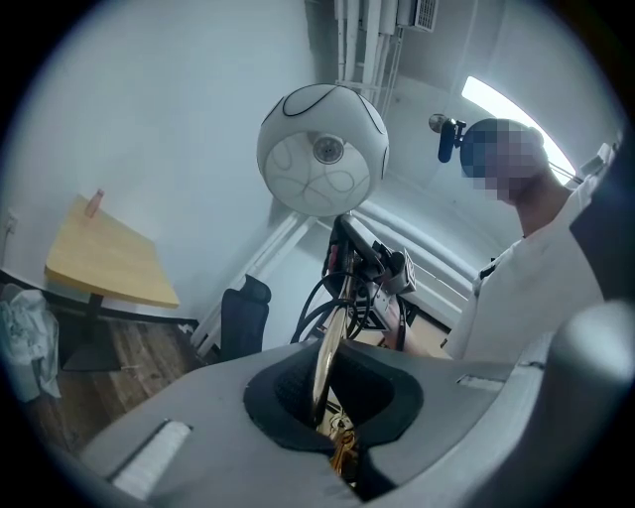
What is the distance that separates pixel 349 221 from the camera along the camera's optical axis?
0.217 metres

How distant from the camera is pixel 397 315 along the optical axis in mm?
227

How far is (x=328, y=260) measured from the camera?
0.244m

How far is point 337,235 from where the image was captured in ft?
0.751

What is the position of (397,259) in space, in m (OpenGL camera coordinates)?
(0.130, -0.009, -0.233)

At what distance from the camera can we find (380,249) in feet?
0.755

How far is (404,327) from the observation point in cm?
22.0

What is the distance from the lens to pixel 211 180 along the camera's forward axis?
409 millimetres

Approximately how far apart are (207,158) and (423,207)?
4.300 feet

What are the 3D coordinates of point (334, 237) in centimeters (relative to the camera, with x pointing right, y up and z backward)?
(2.4, 2.6, -23.2)

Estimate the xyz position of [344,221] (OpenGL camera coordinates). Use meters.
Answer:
(0.037, 0.048, -0.217)

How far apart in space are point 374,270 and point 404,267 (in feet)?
0.163

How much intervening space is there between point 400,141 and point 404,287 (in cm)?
120.4

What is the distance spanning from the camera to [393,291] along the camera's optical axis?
0.720 ft

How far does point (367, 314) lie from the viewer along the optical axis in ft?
0.664
